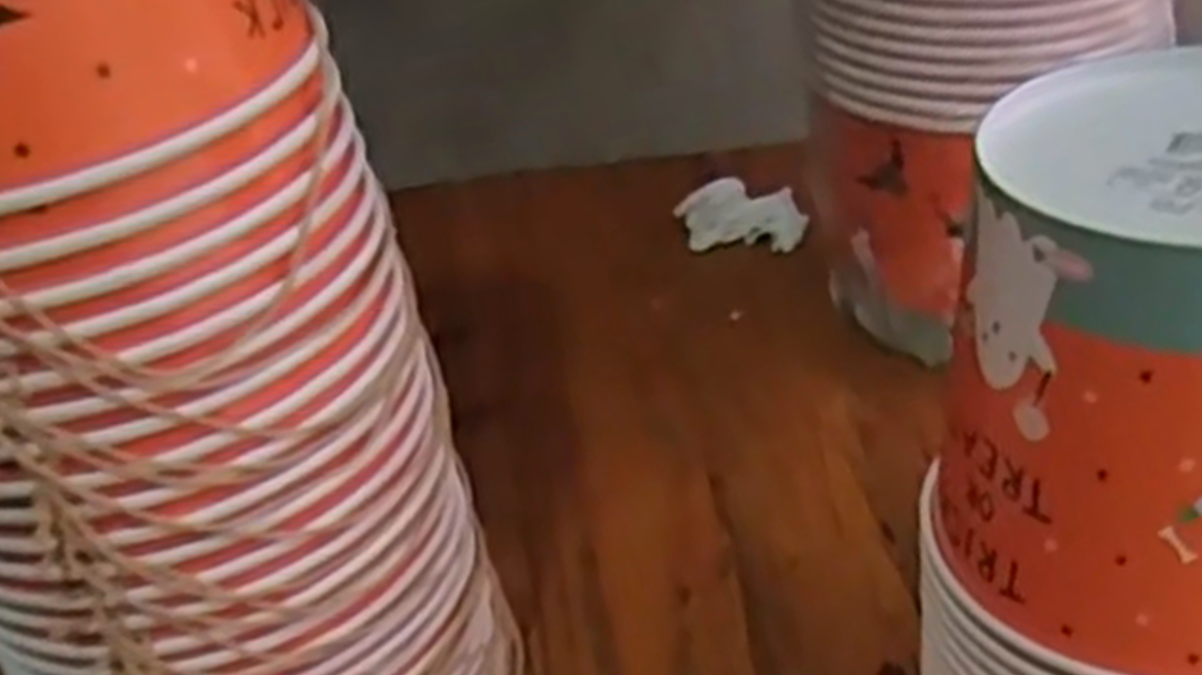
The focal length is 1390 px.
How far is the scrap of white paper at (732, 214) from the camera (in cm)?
81.1
